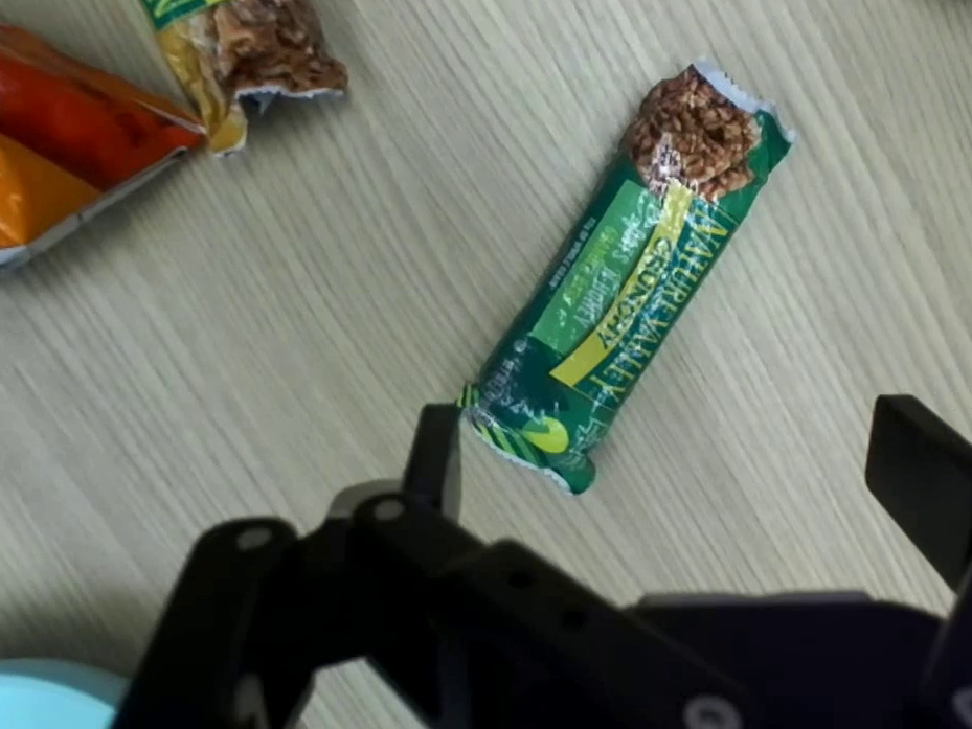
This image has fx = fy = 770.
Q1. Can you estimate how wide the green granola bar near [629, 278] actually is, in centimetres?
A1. 4.0

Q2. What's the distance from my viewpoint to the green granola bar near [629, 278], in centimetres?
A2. 21.9

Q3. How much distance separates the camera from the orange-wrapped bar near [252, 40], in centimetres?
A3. 20.6

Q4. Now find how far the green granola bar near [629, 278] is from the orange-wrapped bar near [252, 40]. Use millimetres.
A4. 121

